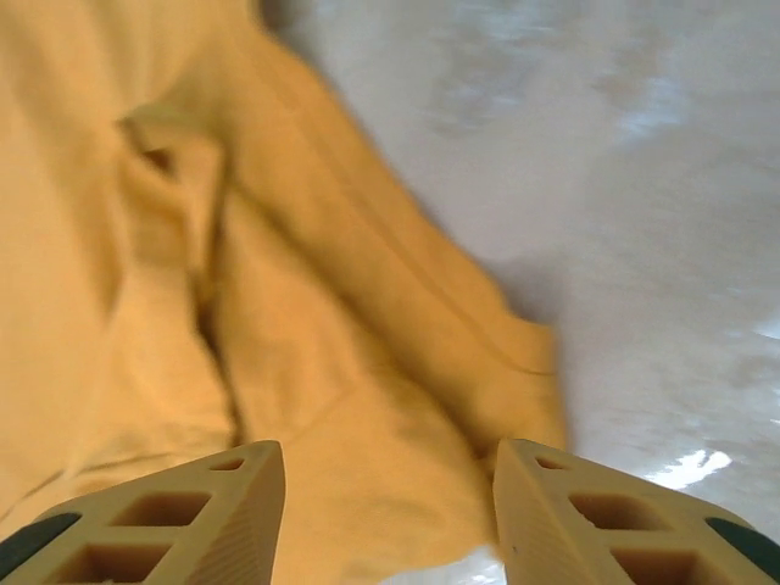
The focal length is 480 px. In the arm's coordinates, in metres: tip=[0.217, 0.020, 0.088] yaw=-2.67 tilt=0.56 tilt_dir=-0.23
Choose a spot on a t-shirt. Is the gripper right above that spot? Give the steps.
T-shirt: at (318, 366)
Where the gripper would land: (491, 365)
Offset right in the picture: about -0.066 m
Offset up in the picture: about -0.006 m
Picture right, in the arm's axes = (cos(yaw), sin(yaw)) = (cos(-2.67), sin(-2.67)) = (-0.891, -0.454)
Picture up, in the arm's axes = (-sin(yaw), cos(yaw)) = (0.454, -0.891)
Move = offset right * picture right + offset up * picture up = -0.066 * (-0.891, -0.454) + (-0.006) * (0.454, -0.891) = (0.056, 0.035) m
Goal = tip + move = (0.217, 0.020) + (0.056, 0.035) = (0.273, 0.055) m
Length of the move = sqrt(0.056^2 + 0.035^2) = 0.066 m
Lined up (within 0.02 m)? 0.066 >= 0.02, so no
